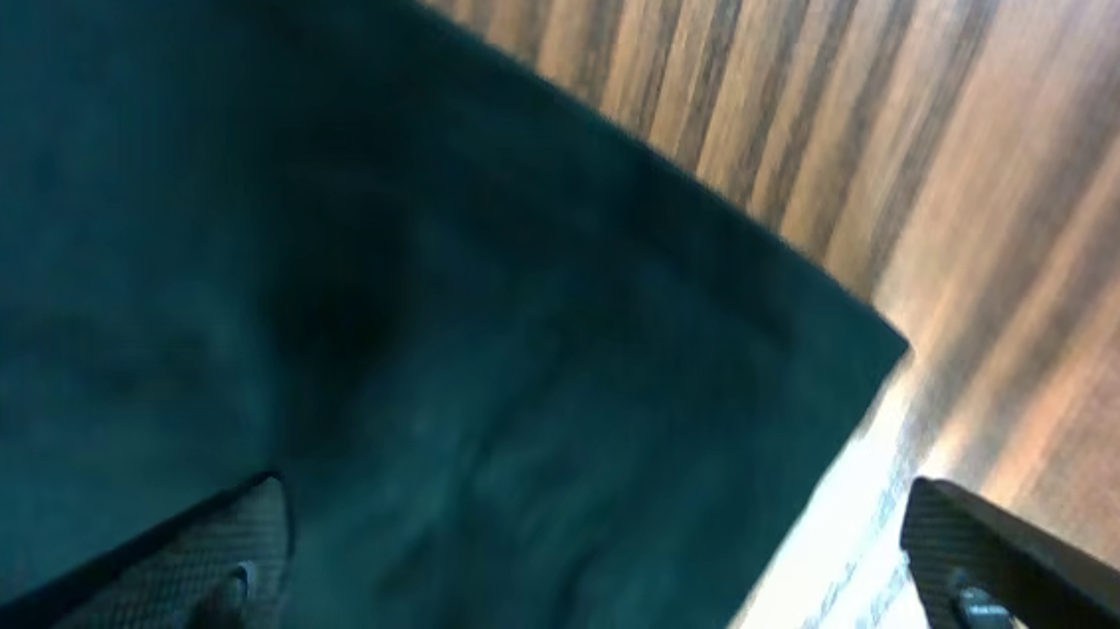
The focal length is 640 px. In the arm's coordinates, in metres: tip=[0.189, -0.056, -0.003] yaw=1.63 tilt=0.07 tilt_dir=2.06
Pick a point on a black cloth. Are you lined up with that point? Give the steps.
Black cloth: at (355, 275)
Going straight down, the gripper lands at: (605, 449)
Error right in the picture ≈ -0.037 m
Error up in the picture ≈ 0.031 m
Picture right, in the arm's axes = (cos(yaw), sin(yaw)) = (cos(1.63), sin(1.63)) = (-0.059, 0.998)
Picture up, in the arm's axes = (-sin(yaw), cos(yaw)) = (-0.998, -0.059)
Move = error right × picture right + error up × picture up = -0.037 × (-0.059, 0.998) + 0.031 × (-0.998, -0.059) = (-0.029, -0.039) m
New position = tip + move = (0.189, -0.056) + (-0.029, -0.039) = (0.160, -0.095) m
Length of the move = √((-0.029)² + (-0.039)²) = 0.049 m
Lined up (within 0.02 m)? 0.049 ≥ 0.02, so no
